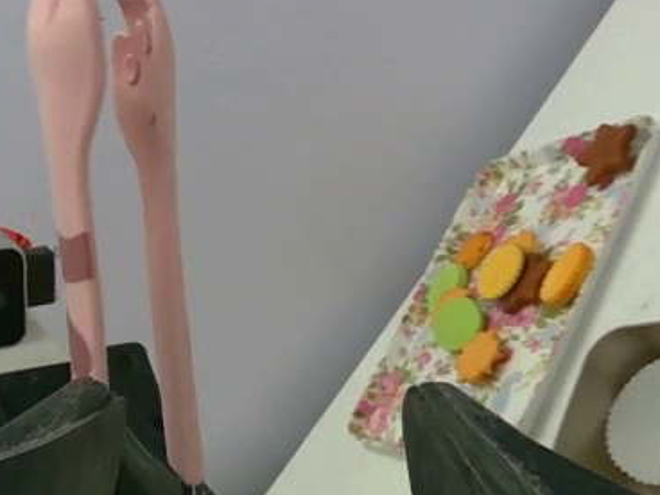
The camera is separated from the point at (599, 303) by 54 centimeters.
From the viewpoint of this photo, the point at (321, 151) is 77 centimeters away.
The camera is separated from the point at (354, 36) by 76 centimeters.
Of the point at (356, 26) and the point at (617, 438), the one in front from the camera's view is the point at (617, 438).
Going straight from the point at (356, 26) to the point at (321, 151) covers 12 centimeters.
The point at (467, 192) appears at a camera distance of 76 centimeters.
The point at (119, 182) sits 72 centimeters from the camera.
